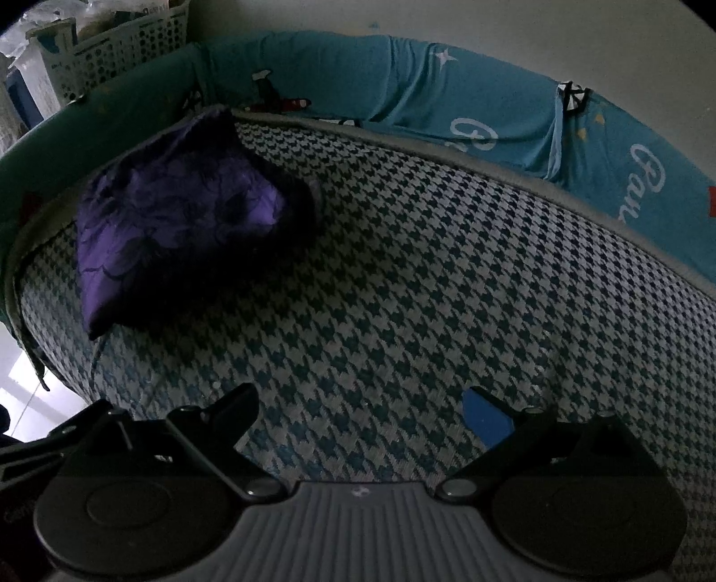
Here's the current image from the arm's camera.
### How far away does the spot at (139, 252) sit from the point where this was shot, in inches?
10 inches.

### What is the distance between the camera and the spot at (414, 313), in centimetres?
30 centimetres.

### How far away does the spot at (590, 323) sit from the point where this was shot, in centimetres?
30 centimetres.

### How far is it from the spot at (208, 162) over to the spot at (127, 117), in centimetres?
31 centimetres.

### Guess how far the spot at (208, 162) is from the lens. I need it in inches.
13 inches.

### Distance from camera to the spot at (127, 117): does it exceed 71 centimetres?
No.

